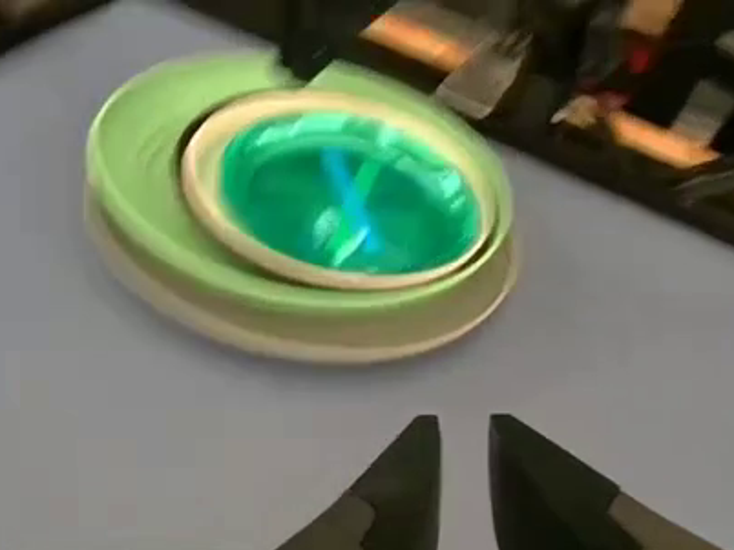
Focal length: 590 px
Prompt: In a selfie-style mirrored version of this photo, is the large light green plate @ column 137, row 154 on the left side?
A: yes
B: no
Response: B: no

Prompt: Which way does the large light green plate @ column 137, row 154 travel if it's shoved outward, away from the photo's middle, left or right?
A: right
B: left
Response: B: left

Prompt: Which way should the gripper drift, left or right, to steer clear of the medium white plate @ column 205, row 169?
A: right
B: left
Response: A: right

